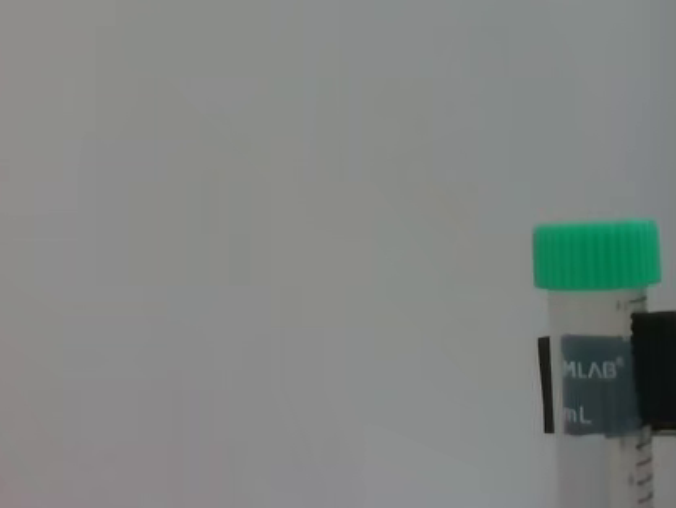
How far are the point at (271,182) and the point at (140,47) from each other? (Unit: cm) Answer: It comes to 11.0 centimeters.
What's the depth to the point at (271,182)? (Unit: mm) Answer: Somewhere near 553 millimeters.
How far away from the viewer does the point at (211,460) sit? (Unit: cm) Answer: About 52.6 centimeters.
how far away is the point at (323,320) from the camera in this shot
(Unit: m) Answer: 0.593 meters from the camera.
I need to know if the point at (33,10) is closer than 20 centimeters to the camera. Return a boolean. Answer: False
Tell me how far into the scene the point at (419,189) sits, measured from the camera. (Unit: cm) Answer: 66.2 centimeters.
